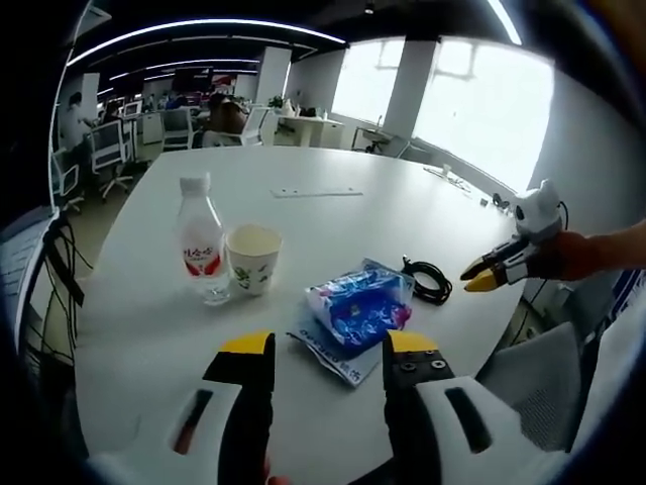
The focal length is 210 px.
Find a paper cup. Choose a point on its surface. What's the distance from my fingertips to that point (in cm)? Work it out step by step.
Where the fingertips would meet: at (325, 323), depth ≈ 12.4 cm
Paper cup: at (252, 259), depth ≈ 24.1 cm
Ahead = object depth - fingertip depth = 24.1 - 12.4 = 11.7 cm
Right of the fingertips ≈ -8.8 cm
Down from the fingertips ≈ -2.9 cm
Total distance = √(ahead² + right² + down²) = √(11.7² + (-8.8)² + (-2.9)²) = 14.9 cm
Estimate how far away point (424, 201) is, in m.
0.789
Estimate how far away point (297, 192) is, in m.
0.585
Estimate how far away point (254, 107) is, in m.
1.898
